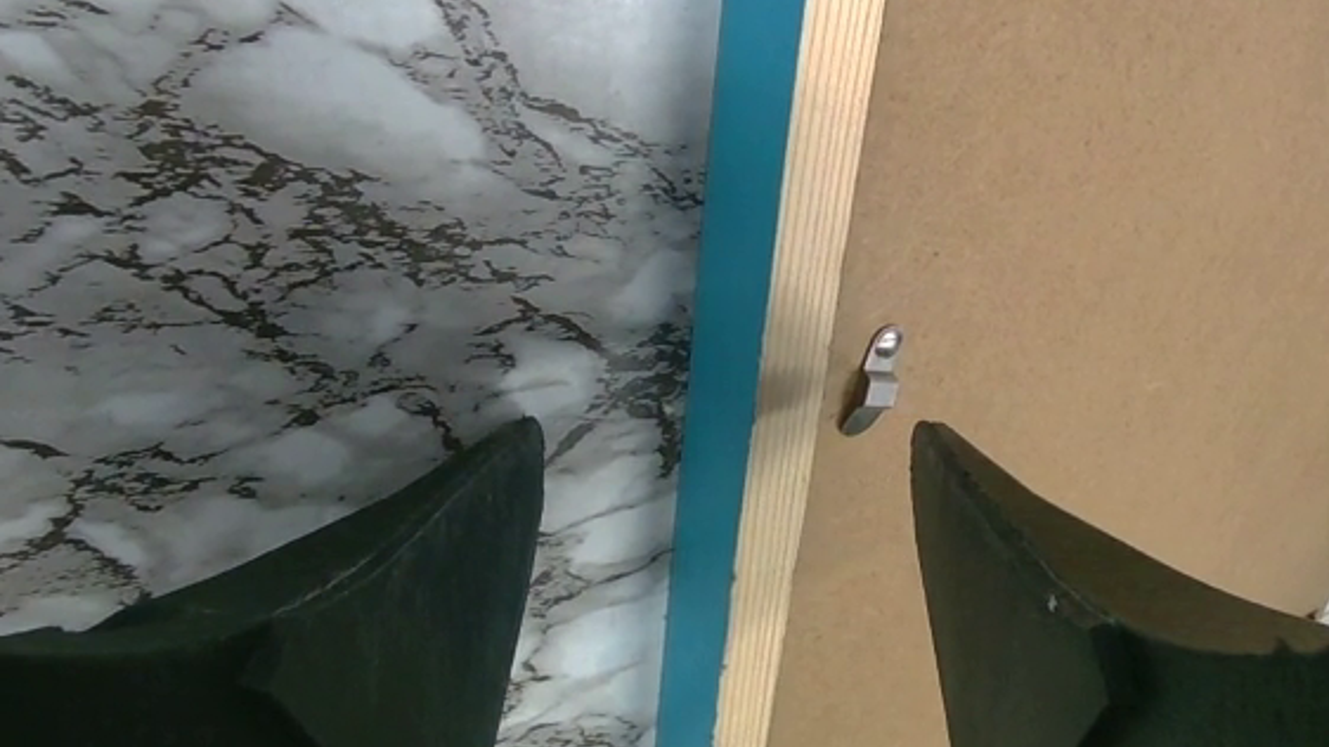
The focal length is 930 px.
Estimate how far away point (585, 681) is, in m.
0.18
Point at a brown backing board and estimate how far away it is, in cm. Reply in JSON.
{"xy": [1190, 147], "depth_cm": 21.0}
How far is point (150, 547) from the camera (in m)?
0.12
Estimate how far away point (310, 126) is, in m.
0.12
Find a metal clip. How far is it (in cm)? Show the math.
Position in the image: (876, 391)
Edge pixels: (860, 434), (898, 328)
Span in the image = sqrt((898 - 860)^2 + (434 - 328)^2) = 113 px
True span ≈ 2.3 cm
Distance from the camera = focal length * true span / span in the image = 930 * 2.3 / 113 = 18.9 cm
